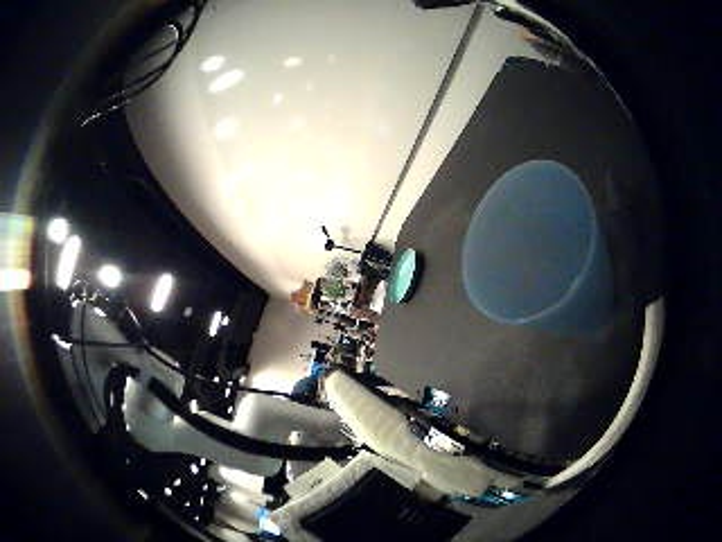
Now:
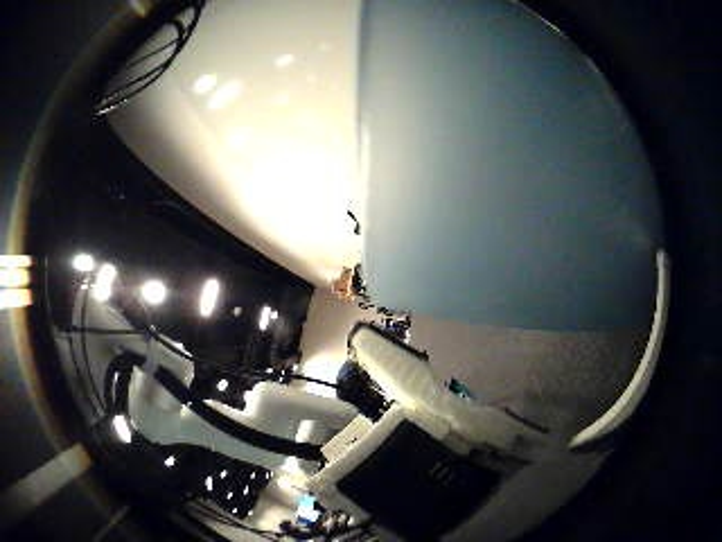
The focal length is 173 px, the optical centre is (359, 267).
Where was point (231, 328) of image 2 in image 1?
[179, 329]
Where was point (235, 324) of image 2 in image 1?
[184, 325]
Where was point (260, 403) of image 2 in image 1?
[254, 415]
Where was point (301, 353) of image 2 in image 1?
[249, 365]
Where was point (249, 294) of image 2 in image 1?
[202, 294]
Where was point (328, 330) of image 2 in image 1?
[280, 344]
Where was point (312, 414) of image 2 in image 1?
[304, 423]
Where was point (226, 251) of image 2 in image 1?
[187, 245]
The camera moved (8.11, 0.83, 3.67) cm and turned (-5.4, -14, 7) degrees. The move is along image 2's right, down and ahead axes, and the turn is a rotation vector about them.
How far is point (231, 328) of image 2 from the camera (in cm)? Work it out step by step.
Match in image 1: (179, 329)
Lens distortion: too large to triangulate
Estimated depth ≈ 282.4 cm
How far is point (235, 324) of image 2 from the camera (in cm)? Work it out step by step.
Match in image 1: (184, 325)
Lens distortion: too large to triangulate
Estimated depth ≈ 292.7 cm
